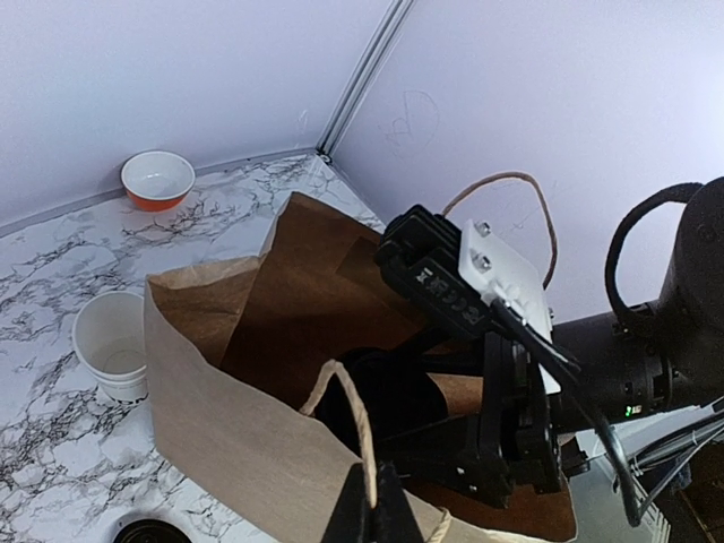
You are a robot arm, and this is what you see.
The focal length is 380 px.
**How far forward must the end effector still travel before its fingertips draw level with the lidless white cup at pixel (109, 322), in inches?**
8.0 in.

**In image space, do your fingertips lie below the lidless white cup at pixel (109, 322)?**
Yes.

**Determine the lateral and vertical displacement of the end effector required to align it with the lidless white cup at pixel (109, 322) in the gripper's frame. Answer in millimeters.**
Left 255 mm and down 82 mm.

